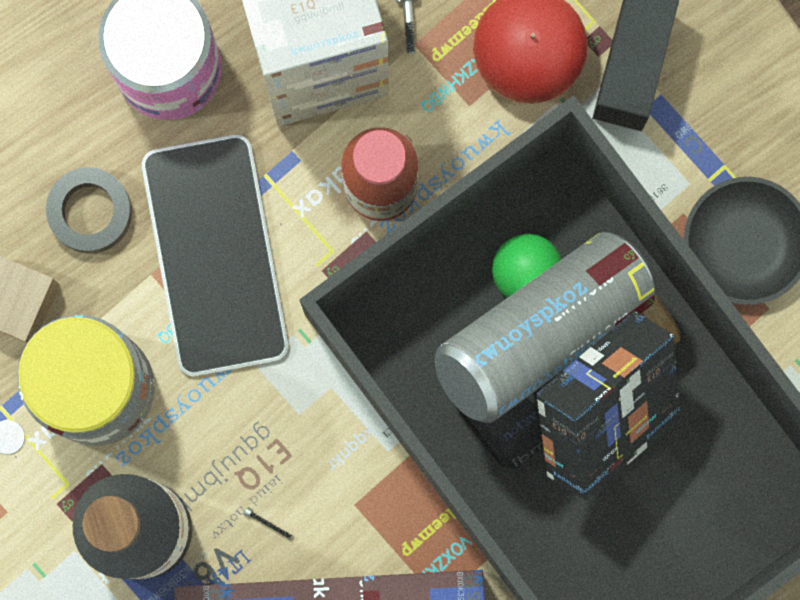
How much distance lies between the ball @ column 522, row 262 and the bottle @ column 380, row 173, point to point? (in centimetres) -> 13
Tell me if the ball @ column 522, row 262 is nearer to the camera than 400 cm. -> yes
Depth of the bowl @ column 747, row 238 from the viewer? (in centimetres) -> 200
